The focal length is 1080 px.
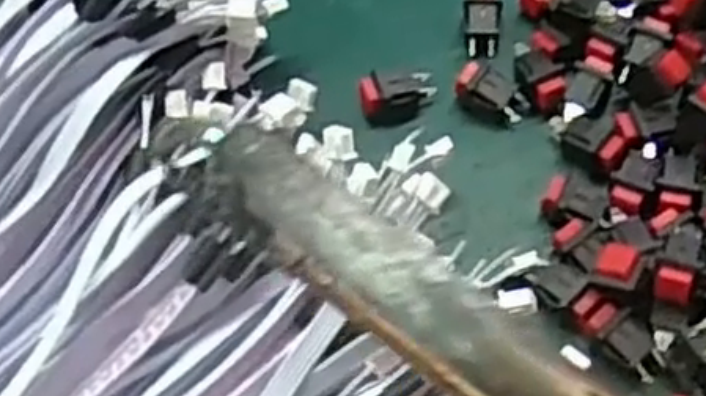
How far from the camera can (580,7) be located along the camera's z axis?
356 millimetres

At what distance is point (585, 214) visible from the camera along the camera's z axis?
13.13 inches

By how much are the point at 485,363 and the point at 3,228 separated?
202 millimetres

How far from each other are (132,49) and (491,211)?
123 mm

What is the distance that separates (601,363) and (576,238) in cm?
3.9

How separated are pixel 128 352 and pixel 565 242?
0.439 feet

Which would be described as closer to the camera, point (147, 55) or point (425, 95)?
point (147, 55)

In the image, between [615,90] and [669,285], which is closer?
[669,285]

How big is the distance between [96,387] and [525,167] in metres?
0.156

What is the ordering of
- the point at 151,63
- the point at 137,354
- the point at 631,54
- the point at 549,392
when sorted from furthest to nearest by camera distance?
the point at 631,54, the point at 151,63, the point at 137,354, the point at 549,392

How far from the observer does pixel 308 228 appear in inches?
6.76

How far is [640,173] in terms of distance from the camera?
0.338 meters

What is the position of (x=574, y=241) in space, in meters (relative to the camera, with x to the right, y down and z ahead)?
(0.068, 0.013, 0.330)

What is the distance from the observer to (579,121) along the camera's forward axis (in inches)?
13.81

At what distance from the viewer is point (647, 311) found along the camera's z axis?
31.5 cm

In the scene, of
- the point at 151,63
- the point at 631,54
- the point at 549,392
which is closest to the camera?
the point at 549,392

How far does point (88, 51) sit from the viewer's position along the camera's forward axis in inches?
12.87

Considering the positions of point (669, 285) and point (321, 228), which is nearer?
point (321, 228)

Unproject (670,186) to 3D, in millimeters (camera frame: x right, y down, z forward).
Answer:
(100, -4, 337)

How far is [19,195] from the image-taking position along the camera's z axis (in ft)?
1.063

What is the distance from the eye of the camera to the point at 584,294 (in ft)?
1.051

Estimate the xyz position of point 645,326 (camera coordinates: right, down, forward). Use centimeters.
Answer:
(8.6, 3.8, 31.6)
